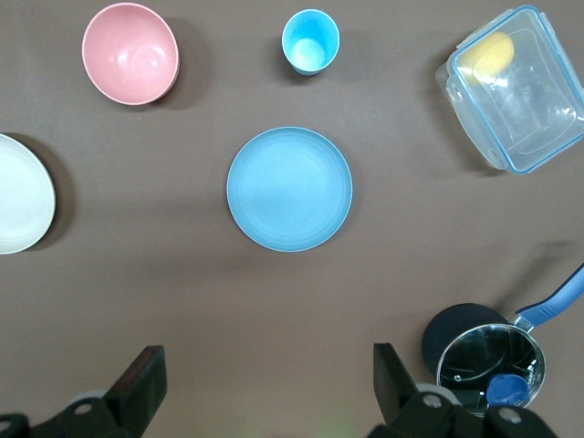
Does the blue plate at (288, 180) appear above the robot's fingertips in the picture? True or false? true
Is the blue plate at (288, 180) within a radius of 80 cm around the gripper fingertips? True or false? true
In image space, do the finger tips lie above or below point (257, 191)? below
